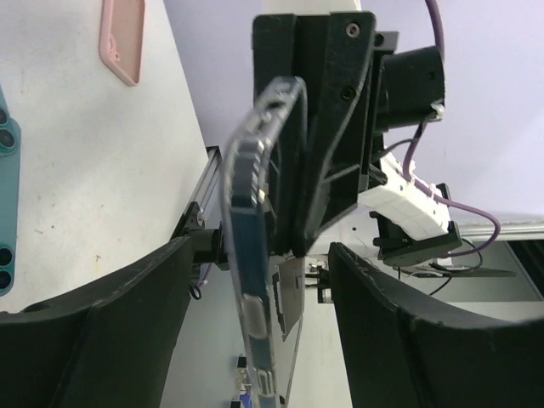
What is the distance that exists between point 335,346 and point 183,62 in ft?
7.57

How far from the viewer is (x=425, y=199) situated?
15.51 inches

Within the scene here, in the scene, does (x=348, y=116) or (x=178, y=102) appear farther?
(x=178, y=102)

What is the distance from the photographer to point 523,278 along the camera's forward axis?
9.441 feet

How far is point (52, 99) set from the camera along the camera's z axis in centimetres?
32.9

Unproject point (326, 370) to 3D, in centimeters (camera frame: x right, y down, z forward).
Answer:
(39.7, 113.9, 233.3)

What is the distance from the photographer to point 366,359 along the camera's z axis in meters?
0.09

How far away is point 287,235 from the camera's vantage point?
5.33 inches

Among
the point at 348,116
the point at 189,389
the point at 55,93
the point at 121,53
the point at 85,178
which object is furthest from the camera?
the point at 189,389

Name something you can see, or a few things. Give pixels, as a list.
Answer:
- phone case (251, 256)

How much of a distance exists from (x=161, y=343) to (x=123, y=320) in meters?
0.03

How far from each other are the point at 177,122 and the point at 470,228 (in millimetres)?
780

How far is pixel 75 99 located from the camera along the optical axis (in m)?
0.36

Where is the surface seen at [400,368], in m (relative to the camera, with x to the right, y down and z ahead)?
(0.026, 0.032, 0.067)

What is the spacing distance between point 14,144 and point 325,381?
2442mm

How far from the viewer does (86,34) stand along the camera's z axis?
38.4cm

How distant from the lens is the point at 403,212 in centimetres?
39.6

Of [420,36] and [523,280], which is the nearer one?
[420,36]
